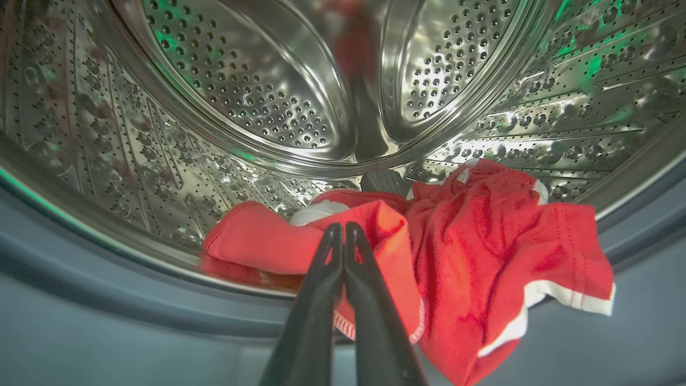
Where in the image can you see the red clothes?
[482, 242]

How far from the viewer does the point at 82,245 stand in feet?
0.397

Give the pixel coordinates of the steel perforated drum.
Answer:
(241,81)

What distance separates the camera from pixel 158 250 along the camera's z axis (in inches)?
5.80

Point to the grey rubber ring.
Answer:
(107,300)

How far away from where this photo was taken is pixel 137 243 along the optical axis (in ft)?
0.469

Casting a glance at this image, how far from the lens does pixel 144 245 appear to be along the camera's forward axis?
0.475 feet
